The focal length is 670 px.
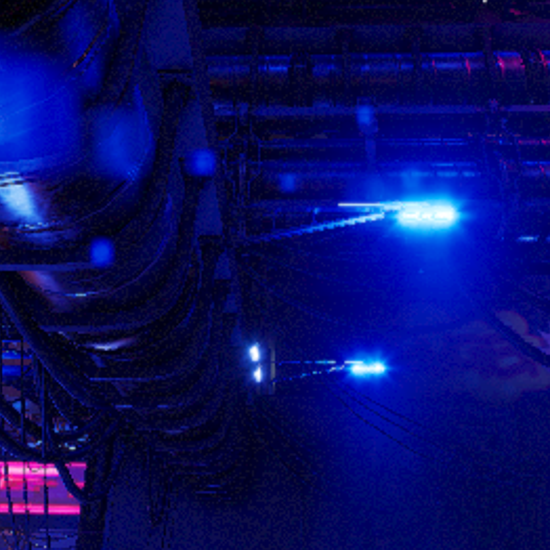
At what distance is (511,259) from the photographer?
14.1 metres

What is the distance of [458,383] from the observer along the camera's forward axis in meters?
25.3

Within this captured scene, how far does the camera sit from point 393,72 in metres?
13.9

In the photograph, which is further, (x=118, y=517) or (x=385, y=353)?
(x=385, y=353)

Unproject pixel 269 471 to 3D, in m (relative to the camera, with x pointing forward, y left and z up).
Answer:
(21.85, 0.21, -5.80)

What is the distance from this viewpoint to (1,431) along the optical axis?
693 cm

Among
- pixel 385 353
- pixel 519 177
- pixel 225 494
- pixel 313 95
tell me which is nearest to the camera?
pixel 519 177

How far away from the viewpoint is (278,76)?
45.8 ft

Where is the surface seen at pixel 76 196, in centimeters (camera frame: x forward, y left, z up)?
(496, 150, 62)

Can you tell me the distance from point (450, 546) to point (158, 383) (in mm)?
15234

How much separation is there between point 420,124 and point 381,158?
1.30 metres

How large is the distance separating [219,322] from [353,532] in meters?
14.4

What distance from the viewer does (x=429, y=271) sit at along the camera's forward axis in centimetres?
2908

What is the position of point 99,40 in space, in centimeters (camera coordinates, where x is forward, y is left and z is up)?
(410, 113, 152)

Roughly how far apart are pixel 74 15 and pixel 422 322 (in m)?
23.6

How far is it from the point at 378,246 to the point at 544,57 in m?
5.43

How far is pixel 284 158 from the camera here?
14.2 meters

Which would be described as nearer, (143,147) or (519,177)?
(143,147)

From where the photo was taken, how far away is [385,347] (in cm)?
2583

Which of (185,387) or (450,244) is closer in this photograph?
(185,387)

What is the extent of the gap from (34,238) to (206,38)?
409 inches

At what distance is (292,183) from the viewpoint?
42.6ft

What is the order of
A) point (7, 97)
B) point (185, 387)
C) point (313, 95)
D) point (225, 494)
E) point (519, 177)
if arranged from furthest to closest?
point (225, 494) → point (313, 95) → point (519, 177) → point (185, 387) → point (7, 97)
